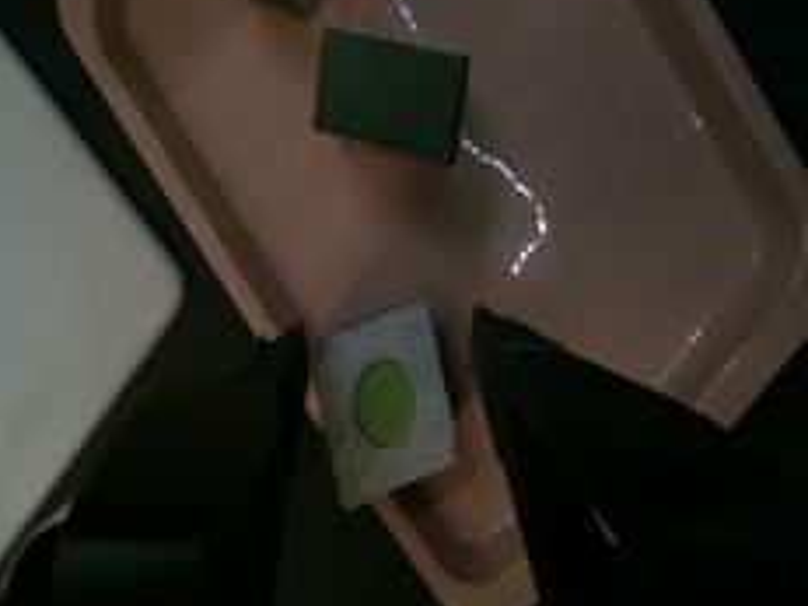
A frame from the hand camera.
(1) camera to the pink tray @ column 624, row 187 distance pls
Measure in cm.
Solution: 16.7 centimetres
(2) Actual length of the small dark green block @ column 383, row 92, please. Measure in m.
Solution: 0.035 metres
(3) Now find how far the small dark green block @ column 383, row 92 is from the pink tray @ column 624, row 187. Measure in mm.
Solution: 84 millimetres
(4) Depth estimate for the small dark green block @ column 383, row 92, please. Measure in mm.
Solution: 133 millimetres
